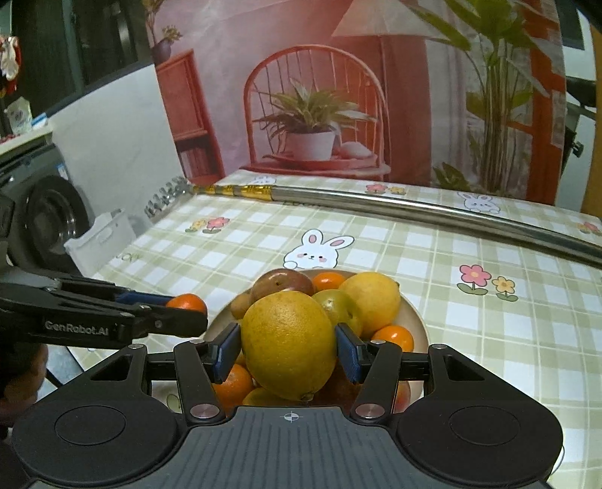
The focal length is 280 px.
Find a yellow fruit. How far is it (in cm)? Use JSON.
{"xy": [287, 333], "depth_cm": 12.3}
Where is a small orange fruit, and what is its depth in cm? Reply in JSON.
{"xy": [398, 333], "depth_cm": 19.9}
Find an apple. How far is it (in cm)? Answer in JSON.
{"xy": [337, 304], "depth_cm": 18.8}
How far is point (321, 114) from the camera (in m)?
0.672
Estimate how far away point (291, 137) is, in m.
0.750
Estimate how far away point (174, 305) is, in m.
0.193
